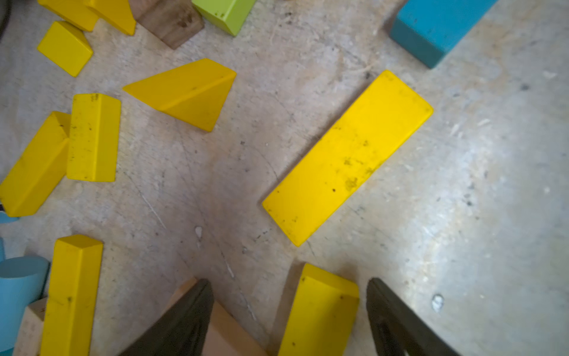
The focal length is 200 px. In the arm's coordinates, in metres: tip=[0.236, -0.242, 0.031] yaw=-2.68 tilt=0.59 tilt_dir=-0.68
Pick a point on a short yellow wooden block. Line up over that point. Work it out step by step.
Short yellow wooden block: at (322, 308)
Where the gripper would land: (298, 270)
Offset right in the picture ~ 0.015 m
Offset up in the picture ~ -0.011 m
Picture right, in the arm's axes = (cos(yaw), sin(yaw)) = (cos(-2.68), sin(-2.68)) = (-0.895, -0.445)
Picture up, in the arm's axes = (-sin(yaw), cos(yaw)) = (0.445, -0.895)
Move = offset right * picture right + offset up * picture up = 0.015 * (-0.895, -0.445) + (-0.011) * (0.445, -0.895) = (-0.018, 0.003) m
Goal = tip + move = (0.236, -0.242) + (-0.018, 0.003) = (0.218, -0.239) m
Distance to move = sqrt((-0.018)**2 + 0.003**2) = 0.018 m
Lined up to begin with (within 0.02 m)? 0.018 < 0.02, so yes
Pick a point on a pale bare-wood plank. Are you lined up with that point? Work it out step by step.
Pale bare-wood plank: at (221, 327)
Where the gripper would land: (298, 270)
Offset right in the picture ~ -0.044 m
Offset up in the picture ~ -0.031 m
Picture right, in the arm's axes = (cos(yaw), sin(yaw)) = (cos(-2.68), sin(-2.68)) = (-0.895, -0.445)
Picture up, in the arm's axes = (-sin(yaw), cos(yaw)) = (0.445, -0.895)
Move = offset right * picture right + offset up * picture up = -0.044 * (-0.895, -0.445) + (-0.031) * (0.445, -0.895) = (0.026, 0.047) m
Goal = tip + move = (0.236, -0.242) + (0.026, 0.047) = (0.262, -0.195) m
Distance to move = sqrt(0.026**2 + 0.047**2) = 0.054 m
Lined up (within 0.02 m)? 0.054 >= 0.02, so no
